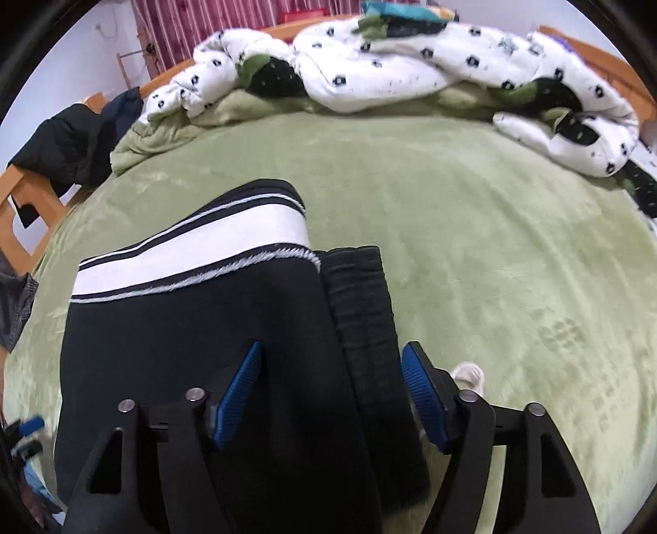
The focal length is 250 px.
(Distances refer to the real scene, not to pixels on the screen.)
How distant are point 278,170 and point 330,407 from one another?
0.308 meters

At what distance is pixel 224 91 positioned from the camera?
0.448 m

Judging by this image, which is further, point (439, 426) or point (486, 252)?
point (486, 252)

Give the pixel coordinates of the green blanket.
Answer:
[472, 229]

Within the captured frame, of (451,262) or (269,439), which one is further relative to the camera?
(451,262)

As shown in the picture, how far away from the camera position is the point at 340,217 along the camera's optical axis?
0.790 feet

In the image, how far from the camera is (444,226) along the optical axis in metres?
0.215

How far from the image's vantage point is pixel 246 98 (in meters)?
0.456

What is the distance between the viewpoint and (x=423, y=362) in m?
0.087

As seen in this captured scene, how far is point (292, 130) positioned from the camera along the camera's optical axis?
405 millimetres

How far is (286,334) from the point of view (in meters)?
0.106

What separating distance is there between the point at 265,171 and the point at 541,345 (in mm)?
363

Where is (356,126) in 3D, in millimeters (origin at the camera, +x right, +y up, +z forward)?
(40, 266, 381)

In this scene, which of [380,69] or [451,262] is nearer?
[451,262]

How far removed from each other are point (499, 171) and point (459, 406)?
1.060 feet

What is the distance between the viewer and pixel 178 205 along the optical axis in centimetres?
31.6

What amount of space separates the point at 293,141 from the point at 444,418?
417 mm

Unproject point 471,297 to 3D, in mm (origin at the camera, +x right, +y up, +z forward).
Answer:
(102, -13, 168)
